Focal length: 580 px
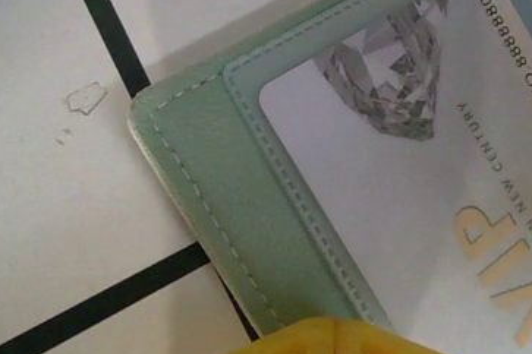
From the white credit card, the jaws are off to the left as seen in the photo.
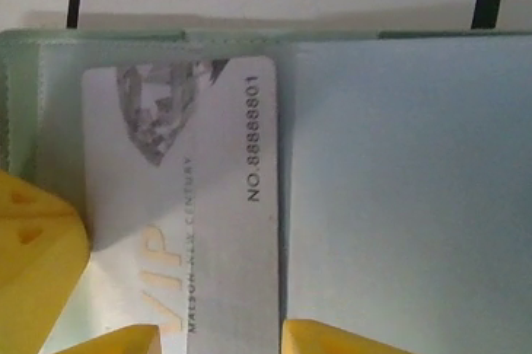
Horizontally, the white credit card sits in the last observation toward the left.
